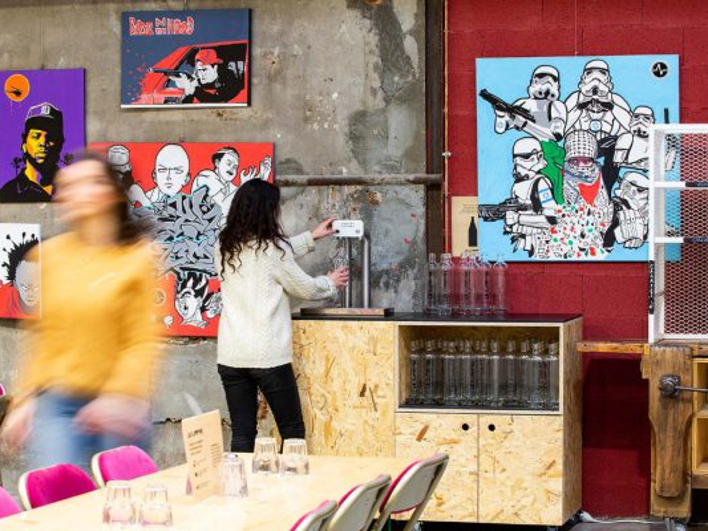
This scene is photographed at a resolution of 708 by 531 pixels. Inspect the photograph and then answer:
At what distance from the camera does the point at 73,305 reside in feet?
15.2

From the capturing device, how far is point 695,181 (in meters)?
6.91

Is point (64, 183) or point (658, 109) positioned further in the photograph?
point (658, 109)

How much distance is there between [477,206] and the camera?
24.7 ft

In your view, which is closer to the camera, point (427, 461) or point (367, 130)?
point (427, 461)

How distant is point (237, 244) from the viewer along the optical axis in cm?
658

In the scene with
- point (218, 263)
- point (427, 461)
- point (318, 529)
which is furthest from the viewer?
point (218, 263)

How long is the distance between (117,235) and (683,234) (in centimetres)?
352

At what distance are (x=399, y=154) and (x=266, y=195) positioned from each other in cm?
132

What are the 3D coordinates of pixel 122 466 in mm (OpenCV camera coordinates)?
(-770, 671, 4495)

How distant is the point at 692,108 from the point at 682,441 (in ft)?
6.22

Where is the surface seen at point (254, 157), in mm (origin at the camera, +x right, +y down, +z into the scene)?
(-570, -620, 7722)

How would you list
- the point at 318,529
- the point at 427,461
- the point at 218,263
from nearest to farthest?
the point at 318,529, the point at 427,461, the point at 218,263

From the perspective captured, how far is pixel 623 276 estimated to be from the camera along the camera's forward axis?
740 centimetres

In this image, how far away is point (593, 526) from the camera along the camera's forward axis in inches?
287

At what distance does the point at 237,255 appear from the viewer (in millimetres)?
6597

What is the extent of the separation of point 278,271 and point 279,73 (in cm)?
158

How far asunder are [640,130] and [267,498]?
13.4ft

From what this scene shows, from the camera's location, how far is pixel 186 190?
7819mm

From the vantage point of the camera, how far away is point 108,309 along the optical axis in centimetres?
463

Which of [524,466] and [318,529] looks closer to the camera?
[318,529]

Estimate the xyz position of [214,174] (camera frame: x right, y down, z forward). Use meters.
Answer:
(-0.80, -0.52, 7.76)

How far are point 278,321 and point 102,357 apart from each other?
82.8 inches
